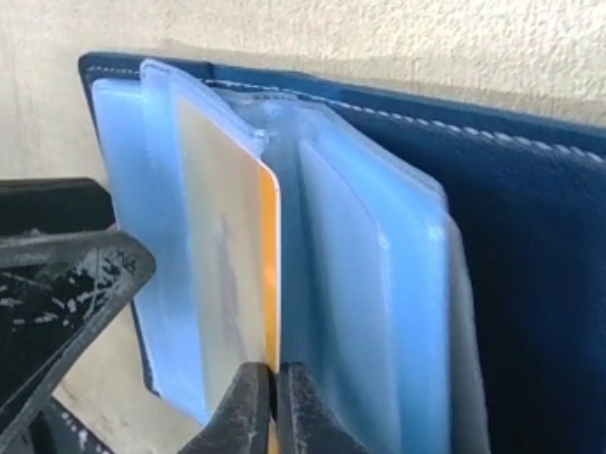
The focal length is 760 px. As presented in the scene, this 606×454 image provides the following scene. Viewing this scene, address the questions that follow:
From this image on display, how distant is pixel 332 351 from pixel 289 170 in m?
0.033

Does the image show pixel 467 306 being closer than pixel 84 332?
Yes

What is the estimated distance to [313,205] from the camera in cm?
12.9

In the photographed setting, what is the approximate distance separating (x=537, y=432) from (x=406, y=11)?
6.9 centimetres

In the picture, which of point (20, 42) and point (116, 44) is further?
point (20, 42)

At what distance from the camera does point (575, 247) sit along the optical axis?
10.6 cm

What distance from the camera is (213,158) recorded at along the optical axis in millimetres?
145

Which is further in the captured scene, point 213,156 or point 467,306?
point 213,156

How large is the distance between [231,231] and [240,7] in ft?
0.143

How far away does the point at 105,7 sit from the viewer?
0.623 feet

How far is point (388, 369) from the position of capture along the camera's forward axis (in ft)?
0.402

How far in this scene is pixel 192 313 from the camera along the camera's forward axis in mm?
177

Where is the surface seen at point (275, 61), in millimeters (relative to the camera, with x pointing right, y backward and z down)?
(-6, -149, -31)

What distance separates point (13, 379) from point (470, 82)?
11.5cm

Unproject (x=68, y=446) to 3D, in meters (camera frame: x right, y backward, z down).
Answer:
(-0.105, -0.330, 0.098)

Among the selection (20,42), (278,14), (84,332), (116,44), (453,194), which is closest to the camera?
(453,194)

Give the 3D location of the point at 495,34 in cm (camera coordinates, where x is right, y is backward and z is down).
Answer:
(2.7, -11.1, -2.7)

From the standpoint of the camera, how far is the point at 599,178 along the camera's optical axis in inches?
3.96

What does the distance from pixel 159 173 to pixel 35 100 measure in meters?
0.092

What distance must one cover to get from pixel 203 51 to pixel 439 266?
0.082 m

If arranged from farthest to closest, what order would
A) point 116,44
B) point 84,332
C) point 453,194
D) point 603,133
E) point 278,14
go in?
point 116,44, point 84,332, point 278,14, point 453,194, point 603,133

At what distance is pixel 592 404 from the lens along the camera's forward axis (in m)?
0.110

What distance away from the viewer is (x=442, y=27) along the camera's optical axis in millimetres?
118
